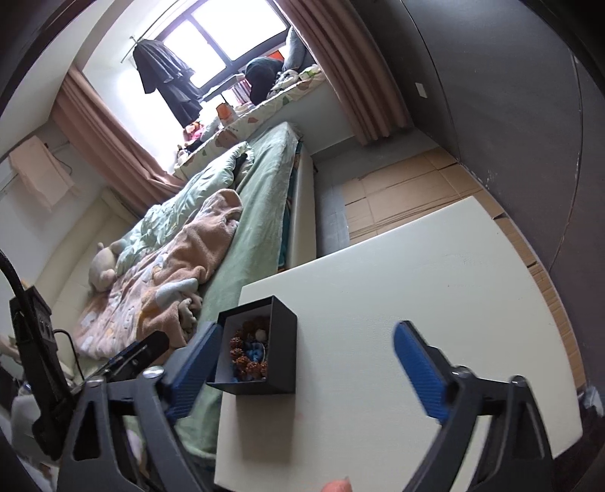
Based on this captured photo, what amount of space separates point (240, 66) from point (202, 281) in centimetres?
248.0

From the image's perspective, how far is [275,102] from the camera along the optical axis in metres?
1.348

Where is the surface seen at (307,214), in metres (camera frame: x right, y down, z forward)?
(0.006, -0.200, 0.988)

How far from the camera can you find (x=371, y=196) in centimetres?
113.2

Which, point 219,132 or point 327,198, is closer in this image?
point 327,198

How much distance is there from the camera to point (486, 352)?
16.2 centimetres

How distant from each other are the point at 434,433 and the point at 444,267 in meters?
0.188

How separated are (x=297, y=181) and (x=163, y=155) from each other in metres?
1.608

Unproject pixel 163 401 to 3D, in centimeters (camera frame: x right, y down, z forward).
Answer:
(-4.9, 4.9, 5.9)

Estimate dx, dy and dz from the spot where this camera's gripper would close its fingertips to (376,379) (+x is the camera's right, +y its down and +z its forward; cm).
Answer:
(7.3, 8.8, 8.4)

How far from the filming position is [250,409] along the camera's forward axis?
25.7 cm

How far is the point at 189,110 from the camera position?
64.90 inches

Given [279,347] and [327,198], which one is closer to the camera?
[279,347]

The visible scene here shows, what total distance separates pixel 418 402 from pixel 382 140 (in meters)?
1.686

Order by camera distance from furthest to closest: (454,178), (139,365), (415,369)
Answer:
(454,178)
(139,365)
(415,369)

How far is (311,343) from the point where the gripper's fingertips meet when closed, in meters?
0.169

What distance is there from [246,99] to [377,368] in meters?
2.460

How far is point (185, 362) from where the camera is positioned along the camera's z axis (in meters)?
0.077

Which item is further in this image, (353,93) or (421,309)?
(353,93)

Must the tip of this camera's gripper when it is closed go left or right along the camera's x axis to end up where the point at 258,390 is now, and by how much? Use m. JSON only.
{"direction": "left", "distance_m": 0.057}

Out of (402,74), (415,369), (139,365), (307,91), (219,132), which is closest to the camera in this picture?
(415,369)

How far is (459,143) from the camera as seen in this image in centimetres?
82.5

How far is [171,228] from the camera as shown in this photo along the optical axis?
907mm

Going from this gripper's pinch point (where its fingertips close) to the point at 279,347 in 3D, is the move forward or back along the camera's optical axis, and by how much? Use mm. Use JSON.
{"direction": "forward", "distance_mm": 128}

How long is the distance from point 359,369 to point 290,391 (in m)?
0.084

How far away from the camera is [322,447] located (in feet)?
0.612

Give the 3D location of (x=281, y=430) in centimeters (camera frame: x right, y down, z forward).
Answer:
(-2.9, 20.0, 22.0)
